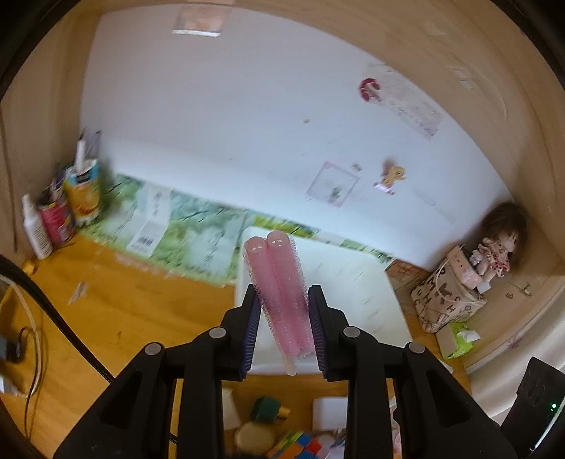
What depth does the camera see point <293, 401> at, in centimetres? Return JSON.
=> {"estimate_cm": 26.1}
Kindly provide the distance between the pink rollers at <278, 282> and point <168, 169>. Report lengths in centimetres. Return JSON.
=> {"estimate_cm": 34.3}
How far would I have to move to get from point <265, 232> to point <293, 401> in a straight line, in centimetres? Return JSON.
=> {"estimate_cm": 29.5}
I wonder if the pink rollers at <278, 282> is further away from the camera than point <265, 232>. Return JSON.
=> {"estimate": false}
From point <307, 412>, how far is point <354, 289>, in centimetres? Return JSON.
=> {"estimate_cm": 31.1}
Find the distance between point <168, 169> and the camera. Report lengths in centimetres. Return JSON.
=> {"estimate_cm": 34.5}
